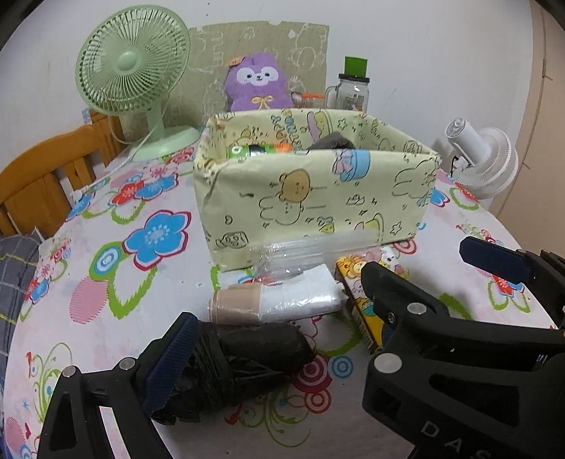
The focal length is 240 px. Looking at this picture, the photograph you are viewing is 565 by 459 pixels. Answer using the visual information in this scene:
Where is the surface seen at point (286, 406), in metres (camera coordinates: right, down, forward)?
(0.002, 0.107, 0.113)

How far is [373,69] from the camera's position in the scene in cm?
52.1

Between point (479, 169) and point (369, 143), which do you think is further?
point (479, 169)

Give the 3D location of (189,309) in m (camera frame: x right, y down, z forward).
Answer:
(-0.073, 0.061, 0.166)

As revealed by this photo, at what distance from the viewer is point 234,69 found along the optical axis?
0.43 m

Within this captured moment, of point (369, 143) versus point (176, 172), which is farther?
point (176, 172)

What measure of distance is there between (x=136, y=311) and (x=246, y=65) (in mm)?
518

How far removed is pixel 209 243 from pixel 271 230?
1.85 inches

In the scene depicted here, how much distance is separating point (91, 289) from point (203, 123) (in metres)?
0.51

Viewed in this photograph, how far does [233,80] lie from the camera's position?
0.43 m

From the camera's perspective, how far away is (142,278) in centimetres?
18.8

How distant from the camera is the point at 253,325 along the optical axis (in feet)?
0.49

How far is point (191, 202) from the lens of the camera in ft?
0.91

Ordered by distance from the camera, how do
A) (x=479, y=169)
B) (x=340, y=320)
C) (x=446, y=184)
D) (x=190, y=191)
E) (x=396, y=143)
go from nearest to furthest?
(x=340, y=320)
(x=396, y=143)
(x=190, y=191)
(x=446, y=184)
(x=479, y=169)

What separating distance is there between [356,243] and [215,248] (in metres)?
0.11

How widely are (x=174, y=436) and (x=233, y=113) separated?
0.30 m

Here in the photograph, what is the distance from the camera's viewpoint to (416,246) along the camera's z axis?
0.22 meters

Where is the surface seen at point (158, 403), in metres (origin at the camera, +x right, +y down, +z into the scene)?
(-0.046, 0.061, 0.058)

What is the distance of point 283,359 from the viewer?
0.12 metres

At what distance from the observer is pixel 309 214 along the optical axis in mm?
165

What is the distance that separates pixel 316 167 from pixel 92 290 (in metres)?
0.23

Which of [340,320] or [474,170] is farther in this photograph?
[474,170]

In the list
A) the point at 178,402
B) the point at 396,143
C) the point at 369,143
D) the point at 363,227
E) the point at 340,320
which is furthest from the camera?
the point at 369,143
